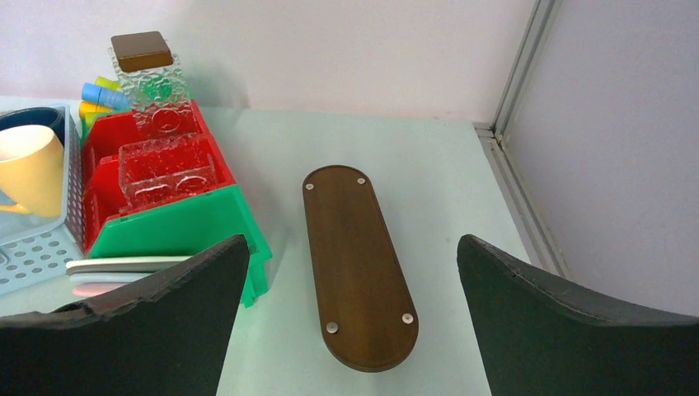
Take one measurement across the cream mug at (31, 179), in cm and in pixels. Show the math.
True size ≈ 11.6 cm
Endpoints: (31, 124), (31, 213)
Apparent size = 213 - 124 = 89 px
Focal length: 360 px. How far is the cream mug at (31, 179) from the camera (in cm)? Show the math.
Depth = focal length × true size / apparent size = 360 × 11.6 / 89 = 46.9 cm
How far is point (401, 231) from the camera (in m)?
0.491
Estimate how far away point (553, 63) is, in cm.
57.4
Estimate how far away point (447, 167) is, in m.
0.599
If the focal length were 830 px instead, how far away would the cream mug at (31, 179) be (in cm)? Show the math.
Depth = focal length × true size / apparent size = 830 × 11.6 / 89 = 108.2 cm
